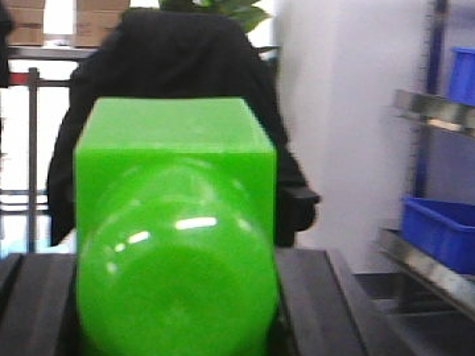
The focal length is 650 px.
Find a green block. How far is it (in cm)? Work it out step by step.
Position in the image: (174, 176)
Opposite edges: (78, 277), (274, 275)
Size in the image = sqrt((274 - 78)^2 + (277 - 275)^2) = 196 px
Physical size: about 2.8 cm
Distance = focal length * physical size / size in the image = 650 * 2.8 / 196 = 9.3 cm
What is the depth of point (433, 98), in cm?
208.1
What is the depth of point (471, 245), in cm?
198.0
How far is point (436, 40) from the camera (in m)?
2.259
